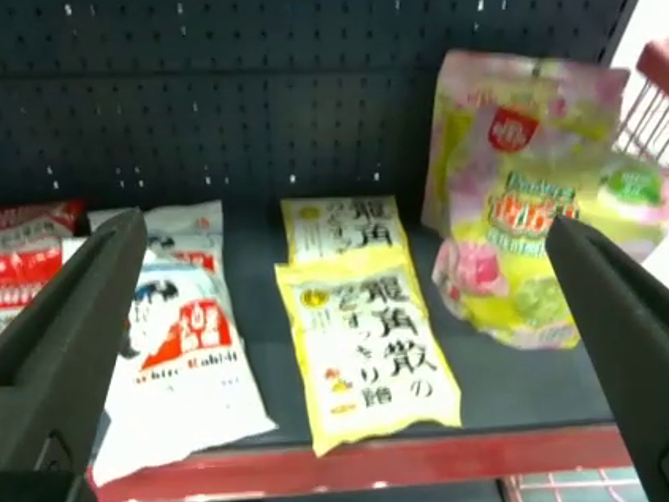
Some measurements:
Query: Judging by the image, how wide do you think the yellow bag at [368, 331] is in centimetres?
Result: In reality, the yellow bag at [368, 331] is 10.3 centimetres wide.
Query: For this image, determine the depth of the white bag at [178, 339]. [centimetres]
Result: The camera depth at the white bag at [178, 339] is 36.1 centimetres.
Query: What depth does the camera see the yellow bag at [368, 331] at in centimetres?
Result: From the viewpoint of this photo, the yellow bag at [368, 331] is 39.5 centimetres away.
Query: Along the viewing direction, how far away is the green-pink pouch in centimetres?
Result: The camera is separated from the green-pink pouch by 35.6 centimetres.
